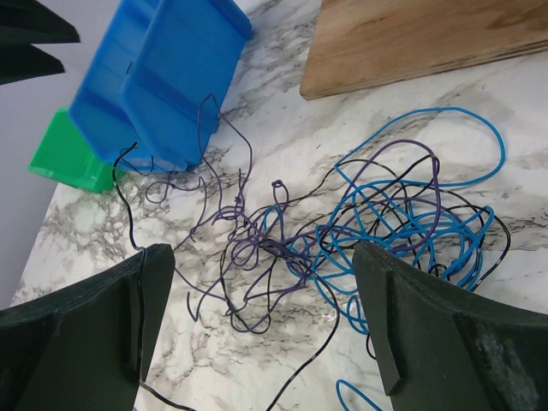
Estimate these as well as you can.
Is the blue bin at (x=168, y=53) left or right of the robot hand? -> left
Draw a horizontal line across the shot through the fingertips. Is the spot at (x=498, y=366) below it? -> yes
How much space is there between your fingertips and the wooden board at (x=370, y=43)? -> 8.7 in
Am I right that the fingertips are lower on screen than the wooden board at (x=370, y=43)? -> yes
